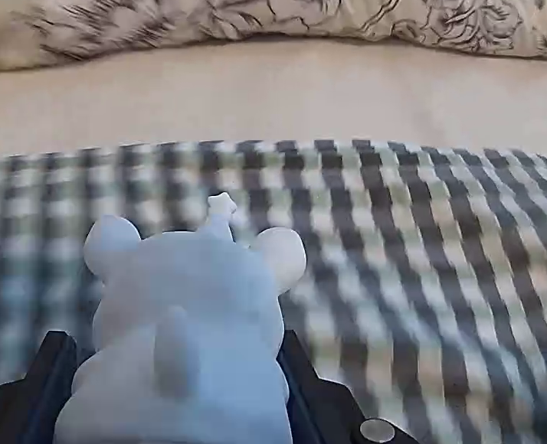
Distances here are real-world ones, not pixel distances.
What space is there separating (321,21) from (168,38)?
0.101 m

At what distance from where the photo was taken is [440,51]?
0.329 meters

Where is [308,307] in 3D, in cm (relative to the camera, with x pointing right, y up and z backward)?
(1.3, -3.1, -16.9)

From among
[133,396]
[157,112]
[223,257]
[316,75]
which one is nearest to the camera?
[133,396]

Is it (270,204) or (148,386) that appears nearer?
(148,386)

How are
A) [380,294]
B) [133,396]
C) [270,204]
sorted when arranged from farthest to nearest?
[270,204]
[380,294]
[133,396]

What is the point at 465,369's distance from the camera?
159 millimetres

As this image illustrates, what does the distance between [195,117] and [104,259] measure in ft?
0.453

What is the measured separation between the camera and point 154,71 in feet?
0.898

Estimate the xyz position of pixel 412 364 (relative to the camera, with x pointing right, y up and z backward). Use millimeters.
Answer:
(52, -50, -160)

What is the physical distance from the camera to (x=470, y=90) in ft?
0.974

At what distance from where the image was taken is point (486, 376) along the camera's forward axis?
159 mm

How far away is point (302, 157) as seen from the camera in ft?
0.723

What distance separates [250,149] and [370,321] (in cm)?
9.9

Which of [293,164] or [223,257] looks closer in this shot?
[223,257]

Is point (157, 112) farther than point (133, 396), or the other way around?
point (157, 112)

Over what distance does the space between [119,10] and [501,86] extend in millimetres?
268

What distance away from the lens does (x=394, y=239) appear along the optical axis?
20.1 cm

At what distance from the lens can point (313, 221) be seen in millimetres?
202

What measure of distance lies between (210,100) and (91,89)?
73mm

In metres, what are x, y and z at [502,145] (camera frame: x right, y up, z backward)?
(0.141, 0.045, -0.259)

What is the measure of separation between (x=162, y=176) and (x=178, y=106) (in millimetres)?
63

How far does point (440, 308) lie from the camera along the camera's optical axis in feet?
0.596
